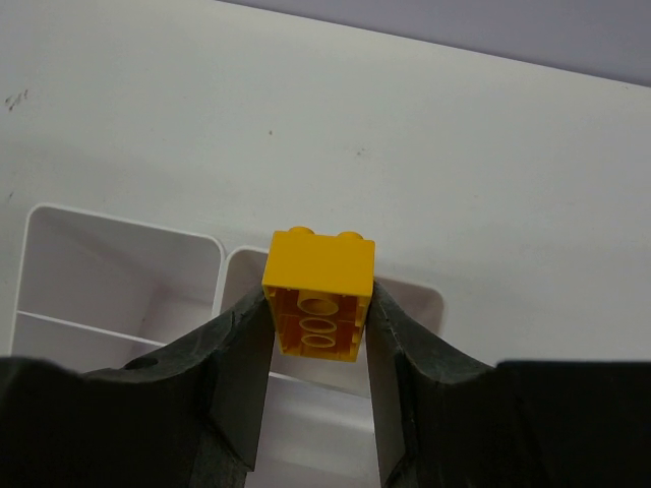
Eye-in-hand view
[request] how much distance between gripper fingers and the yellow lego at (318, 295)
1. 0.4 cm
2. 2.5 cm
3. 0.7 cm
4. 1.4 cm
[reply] 2. 2.5 cm
